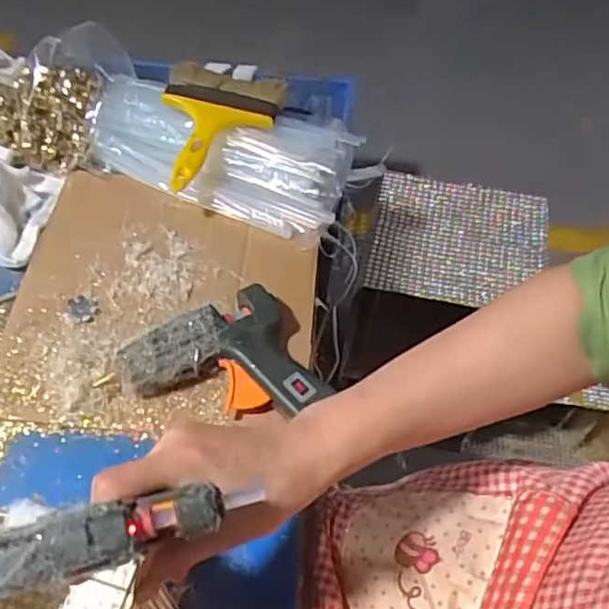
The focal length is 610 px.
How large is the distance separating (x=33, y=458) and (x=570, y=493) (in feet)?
1.454

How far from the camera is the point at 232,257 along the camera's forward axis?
0.673 metres

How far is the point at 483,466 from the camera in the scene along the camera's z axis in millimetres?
515

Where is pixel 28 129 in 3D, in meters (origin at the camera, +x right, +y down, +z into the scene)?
(-0.346, -0.218, 0.757)

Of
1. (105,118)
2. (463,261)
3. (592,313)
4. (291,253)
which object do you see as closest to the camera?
(592,313)

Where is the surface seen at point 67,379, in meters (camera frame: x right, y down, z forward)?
(-0.223, 0.070, 0.564)

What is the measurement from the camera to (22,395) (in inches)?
22.07

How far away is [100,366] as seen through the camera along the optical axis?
0.579 m

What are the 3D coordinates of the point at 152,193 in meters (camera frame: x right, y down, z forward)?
(-0.181, -0.132, 0.727)

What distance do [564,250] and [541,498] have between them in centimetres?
147.2

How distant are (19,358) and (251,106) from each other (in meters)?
0.416

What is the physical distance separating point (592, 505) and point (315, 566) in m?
0.211

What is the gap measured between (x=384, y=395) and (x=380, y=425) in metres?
0.018

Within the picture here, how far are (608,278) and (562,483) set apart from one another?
0.171 m

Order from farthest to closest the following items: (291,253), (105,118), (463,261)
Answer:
1. (463,261)
2. (105,118)
3. (291,253)

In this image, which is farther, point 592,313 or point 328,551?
point 328,551

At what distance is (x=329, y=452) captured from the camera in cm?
35.5

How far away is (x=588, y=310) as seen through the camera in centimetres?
39.0

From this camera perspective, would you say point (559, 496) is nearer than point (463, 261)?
Yes

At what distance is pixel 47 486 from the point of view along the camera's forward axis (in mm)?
519

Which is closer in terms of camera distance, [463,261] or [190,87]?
[190,87]

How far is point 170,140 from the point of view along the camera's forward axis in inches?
30.13

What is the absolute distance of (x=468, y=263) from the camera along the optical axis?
1026 mm
